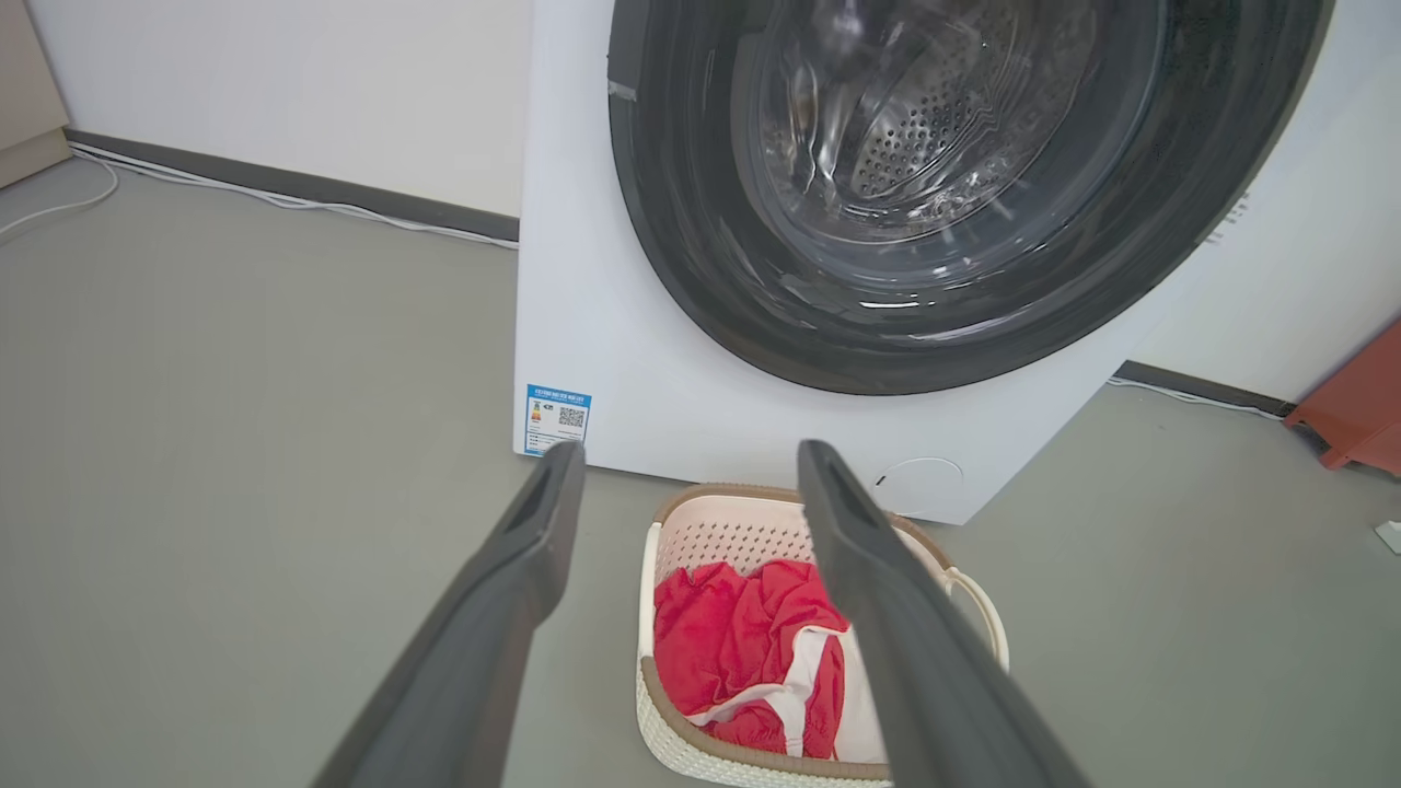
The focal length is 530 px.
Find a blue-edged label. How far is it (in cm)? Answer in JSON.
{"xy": [556, 408], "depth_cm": 56.2}
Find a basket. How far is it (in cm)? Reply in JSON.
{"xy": [731, 523], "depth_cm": 50.0}
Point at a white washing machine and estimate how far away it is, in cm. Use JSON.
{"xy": [878, 200], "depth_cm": 45.1}
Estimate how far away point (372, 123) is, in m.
0.93
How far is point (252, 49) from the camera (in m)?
0.84
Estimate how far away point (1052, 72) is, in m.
0.39
